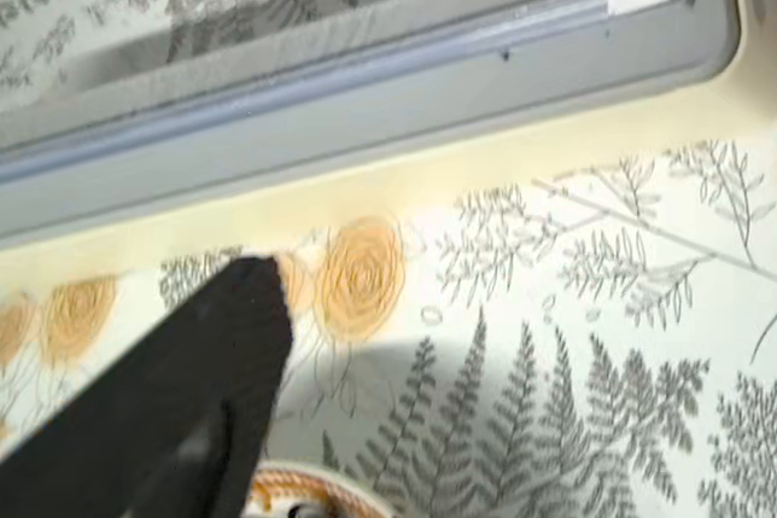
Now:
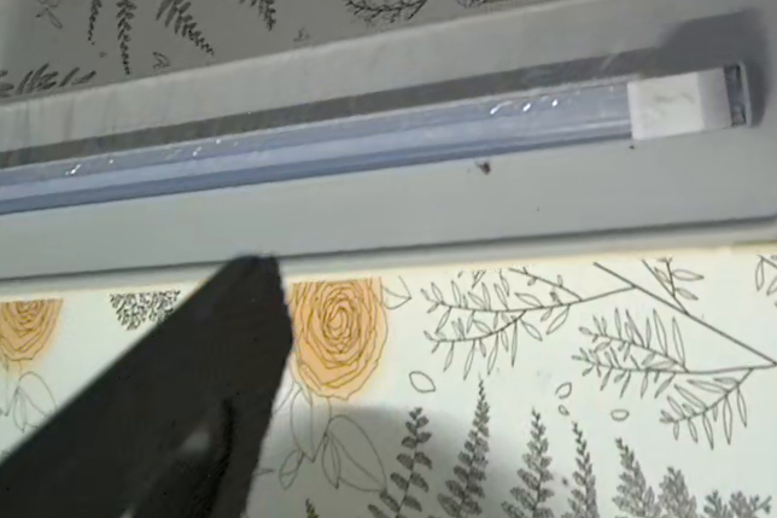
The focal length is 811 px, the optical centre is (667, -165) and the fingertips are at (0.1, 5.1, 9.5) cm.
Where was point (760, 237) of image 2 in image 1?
[692, 80]
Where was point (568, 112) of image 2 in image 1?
[566, 14]
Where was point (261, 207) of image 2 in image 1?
[335, 119]
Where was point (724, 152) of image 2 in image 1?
[669, 27]
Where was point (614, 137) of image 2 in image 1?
[596, 21]
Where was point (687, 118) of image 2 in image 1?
out of view
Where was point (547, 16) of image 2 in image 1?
out of view
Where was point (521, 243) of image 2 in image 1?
[530, 111]
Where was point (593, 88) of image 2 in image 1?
out of view
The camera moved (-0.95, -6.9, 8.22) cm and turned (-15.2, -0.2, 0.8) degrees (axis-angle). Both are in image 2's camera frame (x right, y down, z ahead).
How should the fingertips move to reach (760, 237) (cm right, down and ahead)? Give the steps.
Match in image 1: (692, 80)
Lens distortion: small
Corrected for the turn = (692, 80) rotated by (15.2, 0.2, -0.8) degrees = (696, -143)
Shift in y = -143 - 237 = -380 px
Pixels from centre = -143 - (-165) = 22 px
Depth = (focal length * move down - pixels from centre * move ahead) / shift = (811 * (-6.9) - 22 * 8.22) / (-380) = (-5595.9 - 180.84) / (-380) = -5776.74 / (-380) = 15.2 cm
Right of the camera ≈ 1.7 cm
Down from the camera ≈ 7.0 cm
From the fingertips = (right, down, depth) - fingertips = (1.7, 7.0, 15.2) - (0.1, 5.1, 9.5) = (1.6, 1.9, 5.7) cm
Is that point where the fingertips would close? no
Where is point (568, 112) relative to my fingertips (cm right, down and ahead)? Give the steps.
Match in image 1: (566, 14)
Lens distortion: small
Corrected for the turn = (566, 14) rotated by (15.2, 0.2, -0.8) degrees = (572, -203)
Shift in y = -203 - 112 = -315 px
Pixels from centre = -203 - (-165) = -38 px
Depth = (focal length * move down - pixels from centre * move ahead) / shift = (811 * (-6.9) - (-38) * 8.22) / (-315) = (-5595.9 - (-312.36)) / (-315) = -5283.54 / (-315) = 16.8 cm
Right of the camera ≈ -2.1 cm
Down from the camera ≈ 5.4 cm
From the fingertips = (right, down, depth) - fingertips = (-2.1, 5.4, 16.8) - (0.1, 5.1, 9.5) = (-2.2, 0.3, 7.3) cm
Is that point where the fingertips would close? no
